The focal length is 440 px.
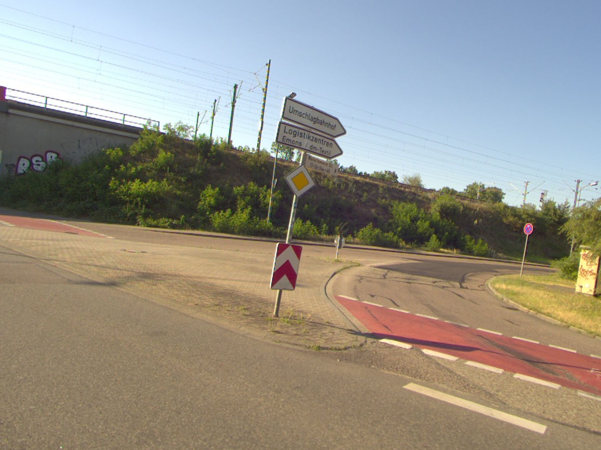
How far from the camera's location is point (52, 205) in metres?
28.1

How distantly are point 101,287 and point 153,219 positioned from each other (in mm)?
20006

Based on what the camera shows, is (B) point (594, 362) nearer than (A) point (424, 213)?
Yes

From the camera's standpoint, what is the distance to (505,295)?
605 inches

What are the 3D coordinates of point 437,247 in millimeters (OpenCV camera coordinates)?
(11244, 1754, 35298)

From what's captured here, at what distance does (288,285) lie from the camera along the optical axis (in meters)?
7.63

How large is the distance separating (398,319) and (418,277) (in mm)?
9646

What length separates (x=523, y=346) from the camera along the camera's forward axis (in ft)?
25.8

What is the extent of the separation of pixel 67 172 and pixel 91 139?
6.70m

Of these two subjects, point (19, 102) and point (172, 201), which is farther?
point (19, 102)

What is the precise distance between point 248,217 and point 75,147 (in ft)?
54.6

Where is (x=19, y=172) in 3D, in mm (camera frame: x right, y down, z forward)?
(-20264, -3642, 34551)

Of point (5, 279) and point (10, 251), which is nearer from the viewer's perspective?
point (5, 279)

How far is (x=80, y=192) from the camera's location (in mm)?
28922

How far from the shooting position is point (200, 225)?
91.7 ft

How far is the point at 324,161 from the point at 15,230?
557 inches

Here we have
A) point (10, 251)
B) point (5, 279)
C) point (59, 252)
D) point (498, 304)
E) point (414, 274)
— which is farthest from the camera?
point (414, 274)

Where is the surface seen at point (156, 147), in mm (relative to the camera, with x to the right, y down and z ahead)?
(-10978, -5707, 35651)

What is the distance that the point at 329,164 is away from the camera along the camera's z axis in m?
8.08

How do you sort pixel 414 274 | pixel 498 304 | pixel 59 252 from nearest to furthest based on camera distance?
1. pixel 59 252
2. pixel 498 304
3. pixel 414 274

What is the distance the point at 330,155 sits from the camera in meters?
7.81

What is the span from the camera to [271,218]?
107 ft

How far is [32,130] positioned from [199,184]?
1283 cm
